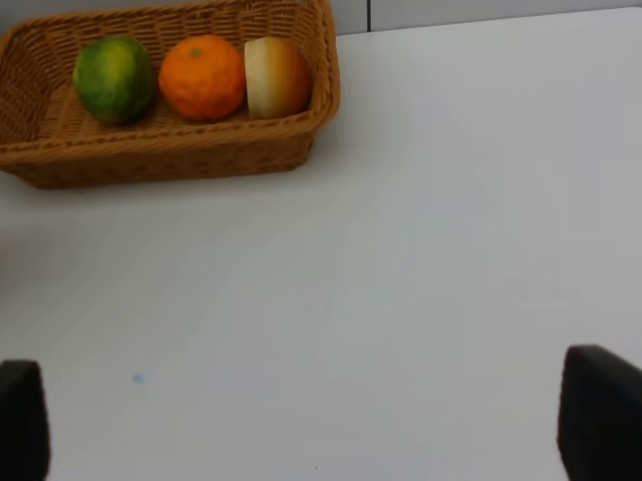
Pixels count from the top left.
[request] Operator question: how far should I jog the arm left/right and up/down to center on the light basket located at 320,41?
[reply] 28 mm right and 0 mm up.
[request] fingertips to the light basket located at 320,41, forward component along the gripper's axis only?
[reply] Around 415 mm.
